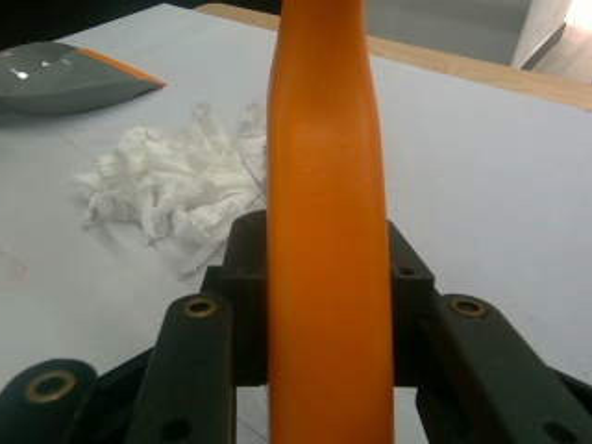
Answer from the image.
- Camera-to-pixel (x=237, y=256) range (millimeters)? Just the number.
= 84
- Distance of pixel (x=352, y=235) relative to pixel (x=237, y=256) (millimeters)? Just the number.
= 26
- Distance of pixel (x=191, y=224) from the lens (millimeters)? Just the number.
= 224
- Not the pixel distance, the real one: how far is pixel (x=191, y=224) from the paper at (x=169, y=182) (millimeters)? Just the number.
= 39
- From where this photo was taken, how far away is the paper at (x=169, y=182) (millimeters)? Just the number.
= 245
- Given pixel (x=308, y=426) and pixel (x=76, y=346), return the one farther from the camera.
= pixel (x=76, y=346)
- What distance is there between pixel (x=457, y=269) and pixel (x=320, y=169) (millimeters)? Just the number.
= 181
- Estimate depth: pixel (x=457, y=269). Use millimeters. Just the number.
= 228
